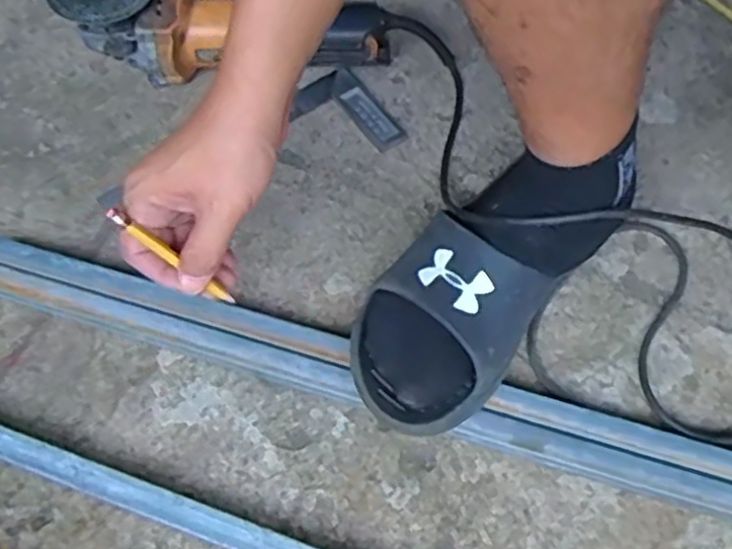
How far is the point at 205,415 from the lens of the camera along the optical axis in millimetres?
534

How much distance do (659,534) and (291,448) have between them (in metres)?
0.260

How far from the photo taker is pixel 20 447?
0.506 metres

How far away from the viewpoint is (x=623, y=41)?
0.346 m

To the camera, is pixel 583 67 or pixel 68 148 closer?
pixel 583 67

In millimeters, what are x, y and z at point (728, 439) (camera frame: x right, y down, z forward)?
(259, 118, 516)

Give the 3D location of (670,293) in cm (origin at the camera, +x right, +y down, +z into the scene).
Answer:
(24.2, 1.5, 57.4)

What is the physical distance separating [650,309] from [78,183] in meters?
0.483

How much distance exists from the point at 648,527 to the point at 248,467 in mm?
279

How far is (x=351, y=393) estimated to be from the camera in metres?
0.523

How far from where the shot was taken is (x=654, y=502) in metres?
0.502

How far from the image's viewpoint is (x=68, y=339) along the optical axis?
1.843ft

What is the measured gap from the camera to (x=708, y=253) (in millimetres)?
590

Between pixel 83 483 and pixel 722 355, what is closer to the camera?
pixel 83 483

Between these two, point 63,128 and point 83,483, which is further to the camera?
point 63,128

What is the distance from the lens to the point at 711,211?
2.015 ft

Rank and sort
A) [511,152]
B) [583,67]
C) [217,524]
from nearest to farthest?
1. [583,67]
2. [217,524]
3. [511,152]

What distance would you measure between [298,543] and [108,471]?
0.135 meters

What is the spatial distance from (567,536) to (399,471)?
122 millimetres

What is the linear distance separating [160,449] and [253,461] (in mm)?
67

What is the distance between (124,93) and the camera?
67.6 cm

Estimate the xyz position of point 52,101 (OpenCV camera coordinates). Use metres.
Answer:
(-0.282, -0.156, 0.670)

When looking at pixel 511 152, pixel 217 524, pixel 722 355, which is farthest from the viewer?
pixel 511 152
